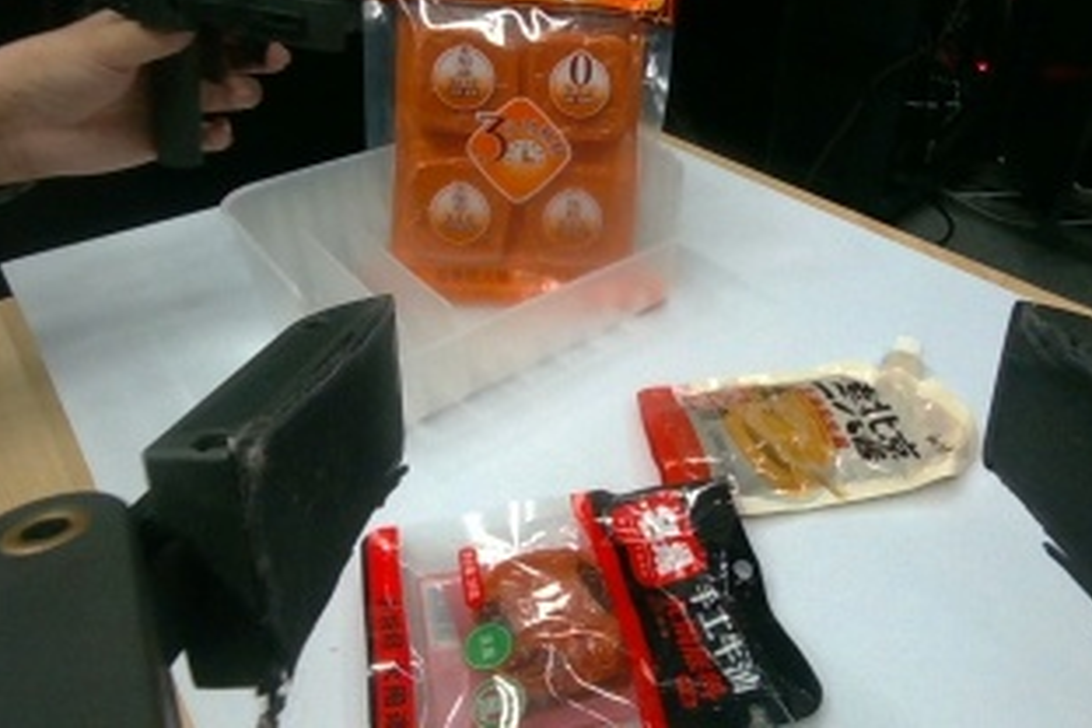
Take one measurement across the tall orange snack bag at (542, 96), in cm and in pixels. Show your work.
Physical size ≈ 17.5 cm
Edges: (372, 96), (663, 96)
Size in the image = 663 - 372 = 291 px
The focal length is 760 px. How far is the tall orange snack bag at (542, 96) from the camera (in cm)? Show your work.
Depth = focal length · physical size / size in the image = 760 · 17.5 / 291 = 45.7 cm
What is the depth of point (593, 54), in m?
0.449
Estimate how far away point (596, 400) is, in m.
0.410
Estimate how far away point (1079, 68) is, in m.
1.603
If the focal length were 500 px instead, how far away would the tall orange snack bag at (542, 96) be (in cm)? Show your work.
Depth = focal length · physical size / size in the image = 500 · 17.5 / 291 = 30.1 cm
